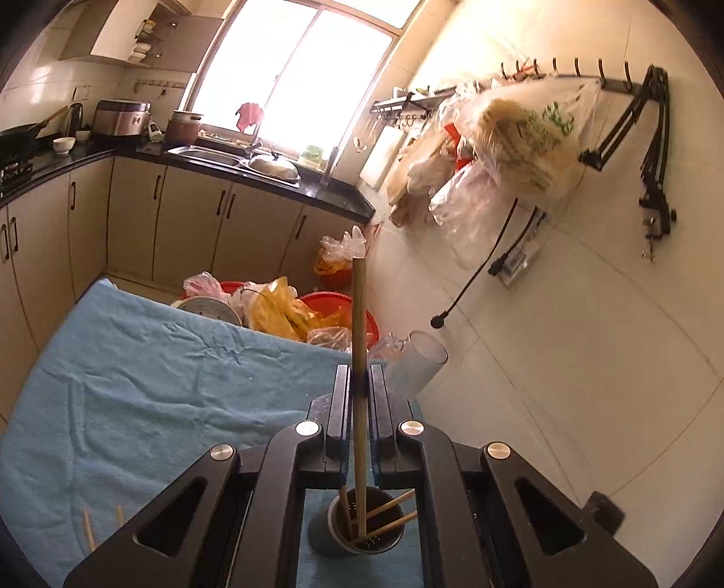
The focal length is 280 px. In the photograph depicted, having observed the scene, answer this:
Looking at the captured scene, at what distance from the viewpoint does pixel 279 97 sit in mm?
1388

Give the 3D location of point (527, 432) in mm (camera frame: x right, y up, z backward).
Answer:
(311, -242, -405)

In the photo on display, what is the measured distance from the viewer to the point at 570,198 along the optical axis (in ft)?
1.361

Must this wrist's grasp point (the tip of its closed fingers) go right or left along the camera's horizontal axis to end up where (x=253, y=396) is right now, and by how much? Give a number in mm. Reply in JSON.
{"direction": "left", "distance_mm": 165}

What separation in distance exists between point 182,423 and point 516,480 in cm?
38.8

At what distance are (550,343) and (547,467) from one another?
231 millimetres

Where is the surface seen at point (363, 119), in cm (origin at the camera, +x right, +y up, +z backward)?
(2.4, 115.1, -149.2)

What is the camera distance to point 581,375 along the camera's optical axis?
0.345 m

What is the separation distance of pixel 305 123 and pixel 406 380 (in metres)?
1.732

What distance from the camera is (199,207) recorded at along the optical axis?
1143 millimetres

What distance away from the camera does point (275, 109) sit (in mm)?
1431

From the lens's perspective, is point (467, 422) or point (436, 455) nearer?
point (436, 455)

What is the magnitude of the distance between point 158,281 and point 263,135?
1126 mm

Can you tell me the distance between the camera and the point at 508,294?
541 millimetres

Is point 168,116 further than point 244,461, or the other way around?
point 168,116

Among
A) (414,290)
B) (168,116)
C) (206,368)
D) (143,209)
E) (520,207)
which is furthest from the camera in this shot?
(168,116)

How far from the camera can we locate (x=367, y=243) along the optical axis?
51.93 inches

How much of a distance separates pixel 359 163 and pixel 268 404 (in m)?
1.629

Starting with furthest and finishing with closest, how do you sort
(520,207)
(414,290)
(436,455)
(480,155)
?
(414,290)
(520,207)
(480,155)
(436,455)

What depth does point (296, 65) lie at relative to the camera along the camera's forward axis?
50.52 inches

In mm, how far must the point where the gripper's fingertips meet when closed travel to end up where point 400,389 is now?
373

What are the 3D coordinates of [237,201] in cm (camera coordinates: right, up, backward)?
(-58.7, 48.1, -118.0)

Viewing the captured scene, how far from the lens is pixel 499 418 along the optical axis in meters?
0.474

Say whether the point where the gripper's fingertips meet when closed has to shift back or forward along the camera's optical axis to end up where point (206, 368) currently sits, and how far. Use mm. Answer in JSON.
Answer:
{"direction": "forward", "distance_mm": 254}

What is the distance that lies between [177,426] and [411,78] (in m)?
2.053

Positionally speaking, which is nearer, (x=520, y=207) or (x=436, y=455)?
(x=436, y=455)

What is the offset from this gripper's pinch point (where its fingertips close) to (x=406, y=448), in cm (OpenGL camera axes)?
(1.4, -0.9, 5.8)
